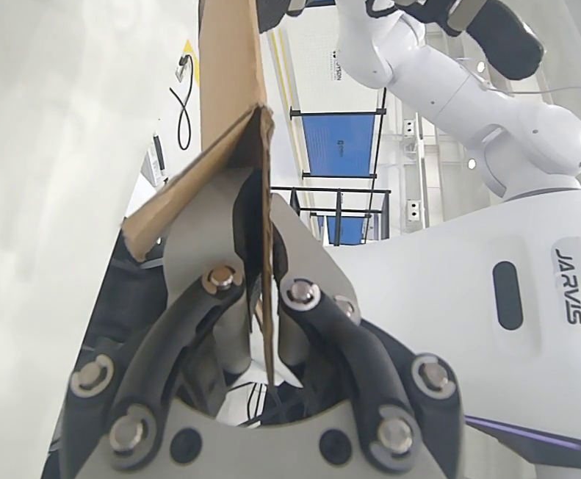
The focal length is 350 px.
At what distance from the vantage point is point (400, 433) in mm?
62

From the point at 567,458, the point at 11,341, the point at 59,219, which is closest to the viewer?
the point at 11,341

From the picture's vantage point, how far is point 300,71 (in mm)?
3772

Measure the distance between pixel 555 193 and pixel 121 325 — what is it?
0.861 meters

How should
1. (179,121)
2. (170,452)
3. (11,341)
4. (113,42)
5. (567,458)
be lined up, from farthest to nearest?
(179,121) > (567,458) > (113,42) > (11,341) > (170,452)

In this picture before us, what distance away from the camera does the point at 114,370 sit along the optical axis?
0.241 ft

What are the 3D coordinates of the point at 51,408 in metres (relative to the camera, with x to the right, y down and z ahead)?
(-0.198, 0.141, 0.287)

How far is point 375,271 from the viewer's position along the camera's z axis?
484mm

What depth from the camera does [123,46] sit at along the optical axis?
0.332 metres

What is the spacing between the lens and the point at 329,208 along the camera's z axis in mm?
3648

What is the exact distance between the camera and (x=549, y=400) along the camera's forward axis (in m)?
0.342

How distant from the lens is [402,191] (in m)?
5.084

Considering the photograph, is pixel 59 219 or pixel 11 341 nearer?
pixel 11 341

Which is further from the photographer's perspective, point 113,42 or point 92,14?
point 113,42

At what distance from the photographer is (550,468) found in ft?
1.249

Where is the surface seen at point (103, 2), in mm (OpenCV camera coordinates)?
(-177, -223, 292)

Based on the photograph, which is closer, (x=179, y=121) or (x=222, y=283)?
(x=222, y=283)

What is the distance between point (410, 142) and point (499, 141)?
4.969 meters

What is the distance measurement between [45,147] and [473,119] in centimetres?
53.0

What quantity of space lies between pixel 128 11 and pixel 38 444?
41.1 cm

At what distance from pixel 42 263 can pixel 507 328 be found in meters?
0.429

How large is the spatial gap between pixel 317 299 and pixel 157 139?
1448 mm

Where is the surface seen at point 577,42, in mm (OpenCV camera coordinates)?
(3329, -2240, 3840)
